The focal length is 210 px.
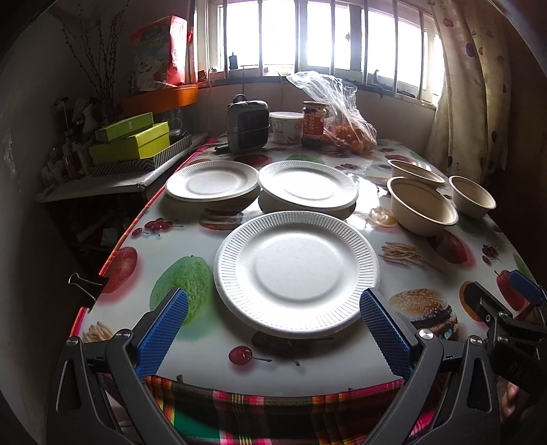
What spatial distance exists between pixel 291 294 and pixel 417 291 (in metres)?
0.144

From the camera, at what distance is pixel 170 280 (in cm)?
20.8

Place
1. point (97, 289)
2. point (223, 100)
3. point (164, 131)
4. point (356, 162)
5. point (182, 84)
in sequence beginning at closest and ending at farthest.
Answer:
point (97, 289)
point (356, 162)
point (164, 131)
point (182, 84)
point (223, 100)

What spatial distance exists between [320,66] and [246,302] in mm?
917

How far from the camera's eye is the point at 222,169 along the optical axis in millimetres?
417

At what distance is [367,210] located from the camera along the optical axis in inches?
12.14

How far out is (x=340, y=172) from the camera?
15.30 inches

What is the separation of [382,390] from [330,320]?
0.264 feet

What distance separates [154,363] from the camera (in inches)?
2.53

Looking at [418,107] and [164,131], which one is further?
[418,107]

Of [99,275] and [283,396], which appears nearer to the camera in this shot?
[283,396]

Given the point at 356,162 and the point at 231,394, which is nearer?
the point at 231,394

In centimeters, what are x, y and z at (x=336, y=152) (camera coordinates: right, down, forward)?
(17.8, -21.1, 53.3)

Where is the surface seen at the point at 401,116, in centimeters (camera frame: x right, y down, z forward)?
(55.3, -48.2, 67.6)

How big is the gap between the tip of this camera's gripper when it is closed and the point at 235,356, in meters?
0.077

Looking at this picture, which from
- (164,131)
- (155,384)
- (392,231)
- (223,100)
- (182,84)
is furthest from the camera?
(223,100)

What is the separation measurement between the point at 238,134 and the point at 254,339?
451mm

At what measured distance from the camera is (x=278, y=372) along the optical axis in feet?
0.449

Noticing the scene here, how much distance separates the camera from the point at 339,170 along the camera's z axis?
1.408ft

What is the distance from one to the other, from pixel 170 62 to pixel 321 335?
33.33 inches

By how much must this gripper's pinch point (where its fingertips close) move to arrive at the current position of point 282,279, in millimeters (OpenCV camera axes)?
(11, 16, 79)

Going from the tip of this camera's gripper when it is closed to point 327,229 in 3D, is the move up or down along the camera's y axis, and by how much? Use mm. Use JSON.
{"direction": "up", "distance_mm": 34}

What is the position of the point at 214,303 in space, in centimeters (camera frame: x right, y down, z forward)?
(-5.5, 7.1, 18.8)

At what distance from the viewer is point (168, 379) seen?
0.125 m

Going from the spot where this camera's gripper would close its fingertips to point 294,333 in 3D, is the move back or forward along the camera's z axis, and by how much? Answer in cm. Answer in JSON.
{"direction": "forward", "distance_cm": 2.1}

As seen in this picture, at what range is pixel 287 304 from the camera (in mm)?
185

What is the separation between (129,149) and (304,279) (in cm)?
55.4
